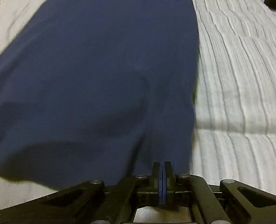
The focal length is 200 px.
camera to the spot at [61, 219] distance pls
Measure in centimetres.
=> It's about 5.8 centimetres away.
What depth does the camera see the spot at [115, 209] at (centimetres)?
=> Its depth is about 6.6 centimetres.
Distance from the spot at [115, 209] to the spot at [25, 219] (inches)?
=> Approximately 1.3 inches.
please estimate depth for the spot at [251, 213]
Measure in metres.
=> The spot at [251, 213] sits about 0.054 metres away.
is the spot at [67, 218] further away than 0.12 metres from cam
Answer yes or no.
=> no
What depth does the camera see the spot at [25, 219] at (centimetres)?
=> Looks like 5.5 centimetres.
